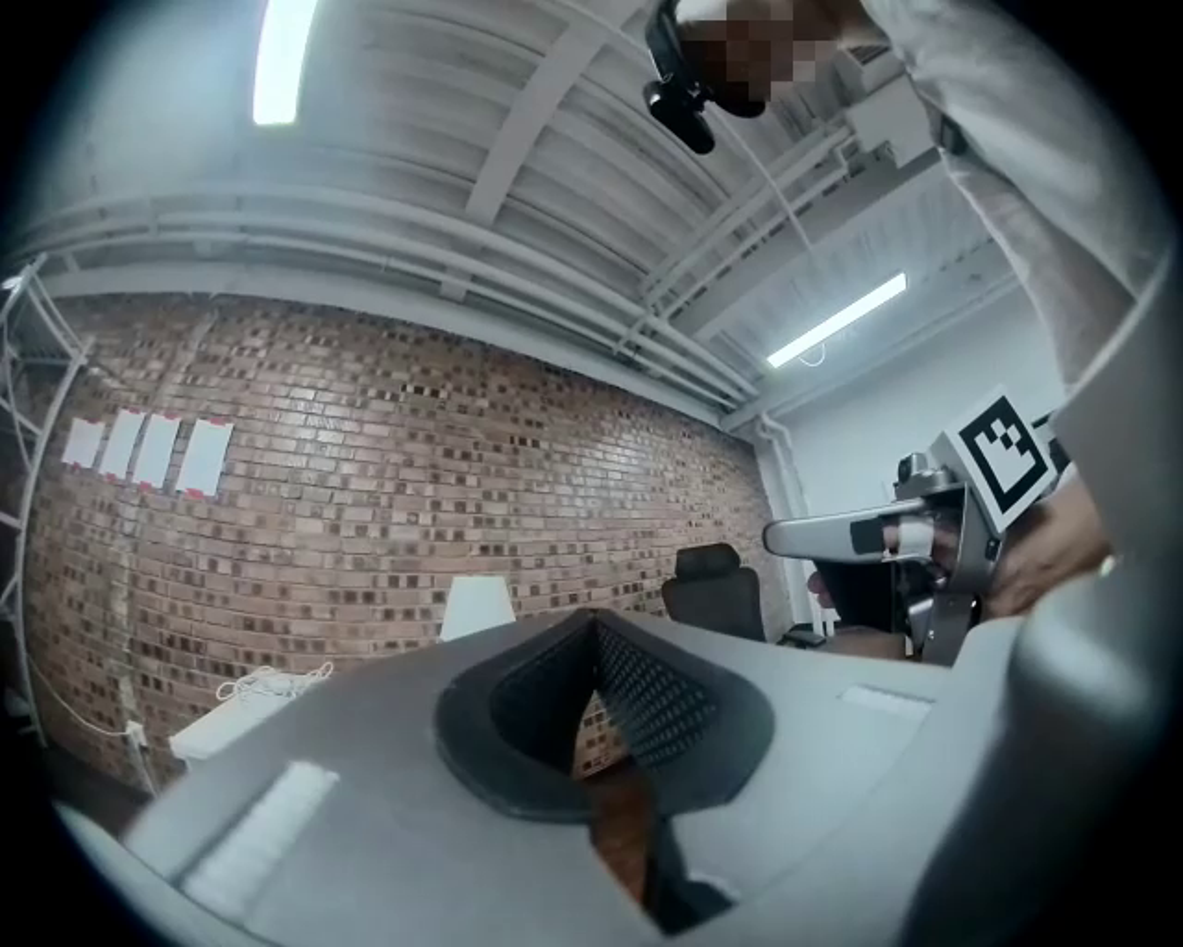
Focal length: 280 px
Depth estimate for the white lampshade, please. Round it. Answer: about 64 cm
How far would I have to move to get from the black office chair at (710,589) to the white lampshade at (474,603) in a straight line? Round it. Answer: about 119 cm
